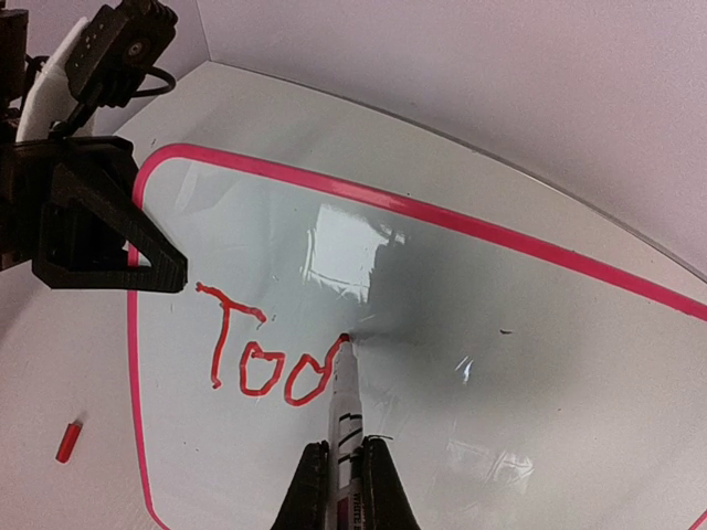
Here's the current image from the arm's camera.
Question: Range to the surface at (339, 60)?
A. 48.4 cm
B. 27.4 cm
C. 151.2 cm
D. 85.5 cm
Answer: A.

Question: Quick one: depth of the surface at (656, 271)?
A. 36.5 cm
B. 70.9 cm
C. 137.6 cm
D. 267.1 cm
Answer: A.

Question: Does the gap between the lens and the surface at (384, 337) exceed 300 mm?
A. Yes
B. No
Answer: B.

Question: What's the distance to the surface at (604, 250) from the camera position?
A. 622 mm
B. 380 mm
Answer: B.

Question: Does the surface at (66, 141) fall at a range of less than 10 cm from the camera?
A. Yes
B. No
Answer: B.

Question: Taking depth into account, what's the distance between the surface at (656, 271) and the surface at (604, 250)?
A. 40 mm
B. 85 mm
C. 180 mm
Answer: B.

